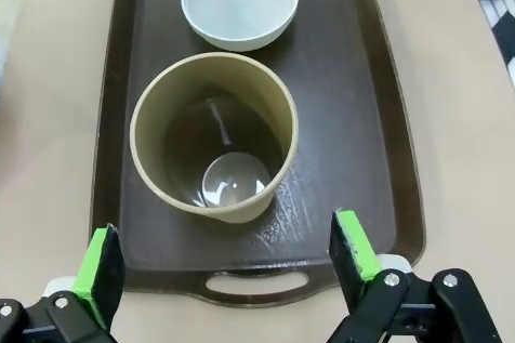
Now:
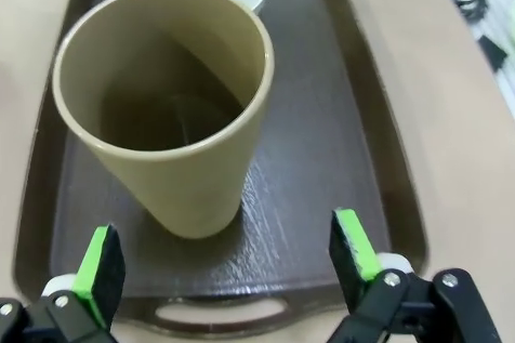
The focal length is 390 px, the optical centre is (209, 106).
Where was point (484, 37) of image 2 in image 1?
[507, 14]
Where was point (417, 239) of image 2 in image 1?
[416, 232]
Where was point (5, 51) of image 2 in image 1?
[58, 50]
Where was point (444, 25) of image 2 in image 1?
[464, 20]
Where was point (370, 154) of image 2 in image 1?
[385, 150]
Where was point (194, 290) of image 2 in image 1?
[235, 265]
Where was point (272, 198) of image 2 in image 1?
[300, 189]
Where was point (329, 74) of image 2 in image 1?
[354, 73]
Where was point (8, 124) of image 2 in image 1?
[69, 123]
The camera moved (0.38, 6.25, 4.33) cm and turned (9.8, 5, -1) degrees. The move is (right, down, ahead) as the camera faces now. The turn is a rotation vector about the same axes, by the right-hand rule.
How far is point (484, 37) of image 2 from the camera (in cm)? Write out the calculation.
In image 1: (507, 14)
Lens distortion: too large to triangulate
Estimated depth ≈ 54.7 cm
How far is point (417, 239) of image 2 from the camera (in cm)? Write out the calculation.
In image 1: (416, 232)
Lens distortion: too large to triangulate
Estimated depth ≈ 22.9 cm
